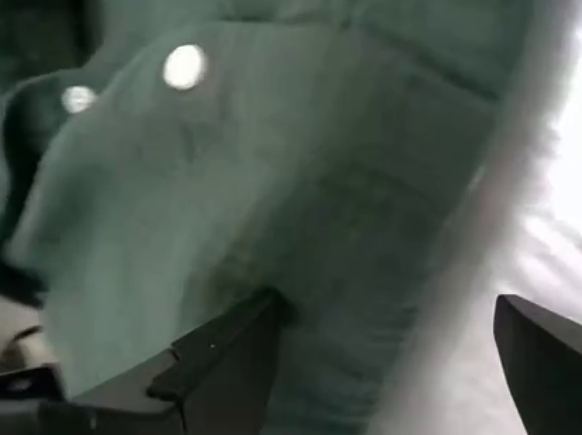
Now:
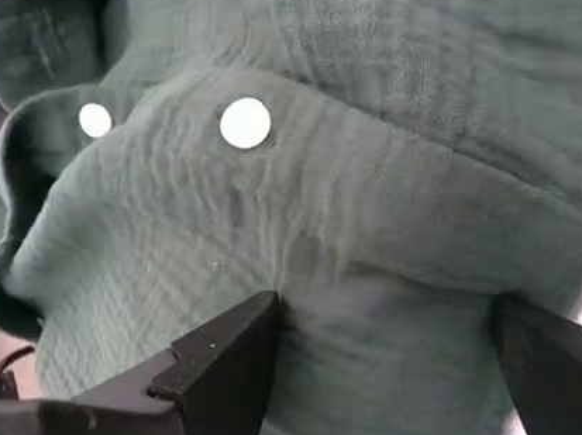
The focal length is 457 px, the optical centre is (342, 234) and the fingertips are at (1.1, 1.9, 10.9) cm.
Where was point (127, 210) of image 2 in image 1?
[109, 169]
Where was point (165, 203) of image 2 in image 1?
[137, 155]
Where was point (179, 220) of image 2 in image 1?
[150, 169]
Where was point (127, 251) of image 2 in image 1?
[115, 210]
